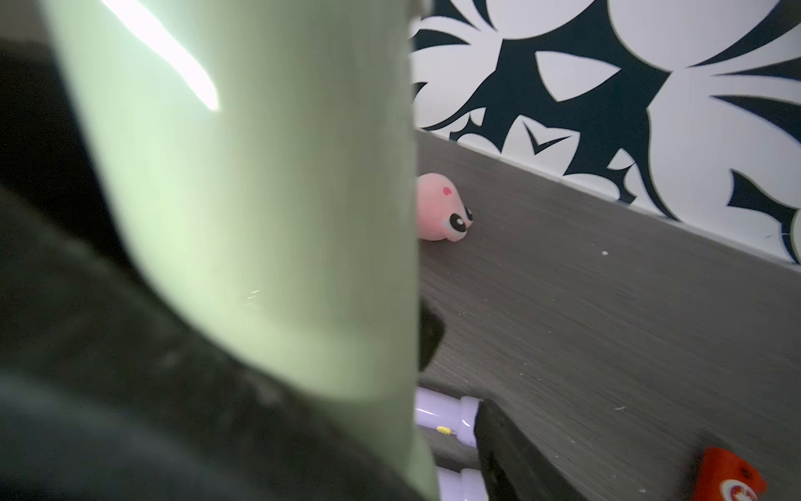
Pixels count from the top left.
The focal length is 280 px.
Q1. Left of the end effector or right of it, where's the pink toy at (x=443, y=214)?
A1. Right.

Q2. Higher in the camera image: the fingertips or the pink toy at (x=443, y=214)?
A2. The pink toy at (x=443, y=214).

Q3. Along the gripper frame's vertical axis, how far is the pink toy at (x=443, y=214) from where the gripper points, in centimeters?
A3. Down by 4.5 cm.

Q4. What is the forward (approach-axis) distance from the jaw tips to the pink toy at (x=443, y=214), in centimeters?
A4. Approx. 31.7 cm.

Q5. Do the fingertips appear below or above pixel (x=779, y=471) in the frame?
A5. Above.

